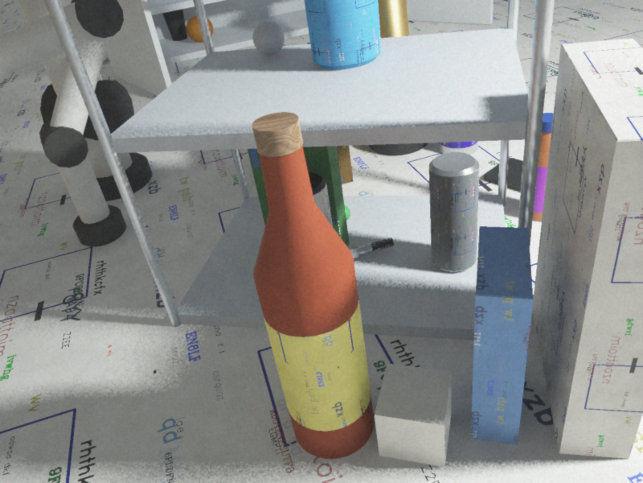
Prompt: The can at column 453, row 210 and the box at column 594, row 250: distance? Use centimetres. Tell me briefly.
Response: Roughly 25.3 centimetres in a straight line.

Prompt: Which is further into the scene, the box at column 594, row 250 or the block at column 414, row 414? Tell me briefly.
Response: Looks like the block.

Prompt: Looking at this photo, what's the depth of the spot at pixel column 357, row 39? Use centimetres. Answer in a sentence.
Response: It's about 57.7 centimetres away.

Prompt: How far from the camera would you say the spot at pixel column 398, row 5 is? Use centimetres. Tell me briefly.
Response: Roughly 86.0 centimetres.

Prompt: The spot at pixel column 488, row 390 or the spot at pixel column 642, row 174: which one is nearer the camera? Answer in a sentence.
Response: The spot at pixel column 642, row 174 sits closer.

